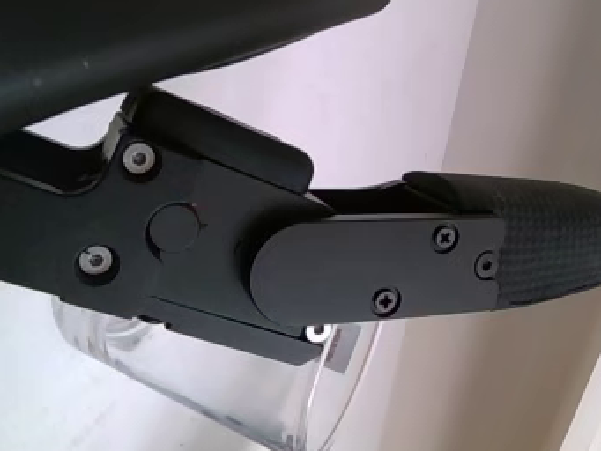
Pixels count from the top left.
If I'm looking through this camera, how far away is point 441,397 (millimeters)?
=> Roughly 718 millimeters.
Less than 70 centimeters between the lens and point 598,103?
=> Yes.
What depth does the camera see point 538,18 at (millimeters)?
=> 518 millimeters or so.
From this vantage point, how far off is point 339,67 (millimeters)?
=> Point 339,67 sits about 374 millimeters away.
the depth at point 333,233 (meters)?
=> Depth: 0.091 meters.
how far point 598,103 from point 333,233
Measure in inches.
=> Around 19.5 inches, point to point.
